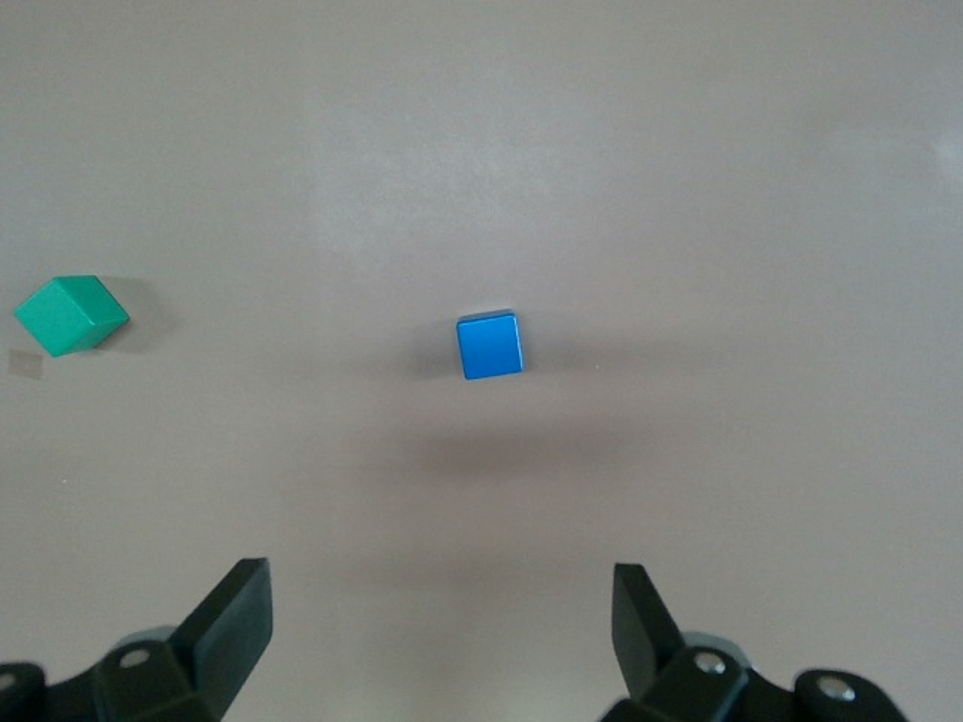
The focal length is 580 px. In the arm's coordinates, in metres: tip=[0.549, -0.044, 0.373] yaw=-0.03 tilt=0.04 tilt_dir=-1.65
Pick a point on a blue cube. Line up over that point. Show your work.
Blue cube: pixel (489, 345)
Going straight down, the gripper lands at: (469, 373)
Error right in the image: about 0.017 m
Error up in the image: about 0.024 m
Image right, in the arm's axes = (cos(yaw), sin(yaw)) = (cos(-0.03), sin(-0.03)) = (1.000, -0.030)
Image up, in the arm's axes = (-sin(yaw), cos(yaw)) = (0.030, 1.000)
Move = error right * image right + error up * image up = 0.017 * (1.000, -0.030) + 0.024 * (0.030, 1.000) = (0.018, 0.023) m
New position = tip + move = (0.549, -0.044) + (0.018, 0.023) = (0.567, -0.021) m
Distance to move = sqrt(0.018^2 + 0.023^2) = 0.029 m
Lined up before moving (within 0.02 m)? 0.029 >= 0.02, so no
